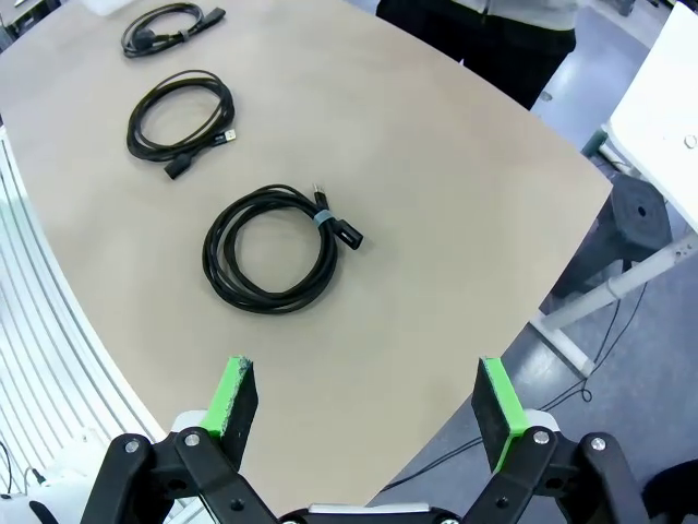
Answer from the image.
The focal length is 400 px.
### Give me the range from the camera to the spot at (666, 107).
Roughly 54.7 centimeters from the viewpoint.

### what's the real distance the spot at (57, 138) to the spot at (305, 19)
roughly 44.2 centimeters

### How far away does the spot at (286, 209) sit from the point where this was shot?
It's 42.3 centimeters away.

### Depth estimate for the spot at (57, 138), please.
The spot at (57, 138) sits about 46.6 centimeters away.

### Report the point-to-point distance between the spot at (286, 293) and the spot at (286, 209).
roughly 10.2 centimeters

